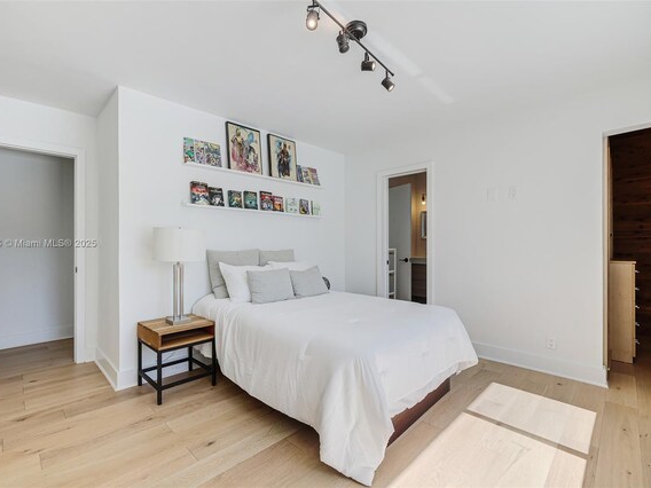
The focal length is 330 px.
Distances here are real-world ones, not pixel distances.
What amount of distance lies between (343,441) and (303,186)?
3105 mm

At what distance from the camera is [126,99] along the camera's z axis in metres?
2.72

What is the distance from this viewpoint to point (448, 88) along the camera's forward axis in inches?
111

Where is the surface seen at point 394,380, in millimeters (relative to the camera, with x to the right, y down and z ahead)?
(389, 773, 1852)

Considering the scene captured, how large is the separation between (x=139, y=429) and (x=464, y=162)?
3.78 meters

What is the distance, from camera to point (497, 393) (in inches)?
105

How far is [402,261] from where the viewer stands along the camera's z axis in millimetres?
5820

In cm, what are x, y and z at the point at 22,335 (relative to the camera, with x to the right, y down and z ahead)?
(-352, 106, 368)

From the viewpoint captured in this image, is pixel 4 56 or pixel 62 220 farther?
pixel 62 220

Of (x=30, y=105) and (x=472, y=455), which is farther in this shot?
(x=30, y=105)

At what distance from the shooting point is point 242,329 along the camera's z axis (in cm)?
244

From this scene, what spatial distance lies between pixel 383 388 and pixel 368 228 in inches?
119

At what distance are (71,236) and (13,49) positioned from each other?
2.56m

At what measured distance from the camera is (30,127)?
9.56 feet

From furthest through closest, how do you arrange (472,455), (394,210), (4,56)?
(394,210), (4,56), (472,455)

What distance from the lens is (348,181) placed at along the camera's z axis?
4805mm

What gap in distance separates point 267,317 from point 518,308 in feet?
8.22

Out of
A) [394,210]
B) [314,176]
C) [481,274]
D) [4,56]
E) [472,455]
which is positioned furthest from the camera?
[394,210]

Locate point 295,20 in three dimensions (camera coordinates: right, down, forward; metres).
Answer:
(-0.18, -1.34, 1.95)

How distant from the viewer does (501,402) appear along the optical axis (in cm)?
250

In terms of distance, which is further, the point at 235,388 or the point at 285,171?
the point at 285,171

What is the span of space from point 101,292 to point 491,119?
14.2 ft

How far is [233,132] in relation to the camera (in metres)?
3.46
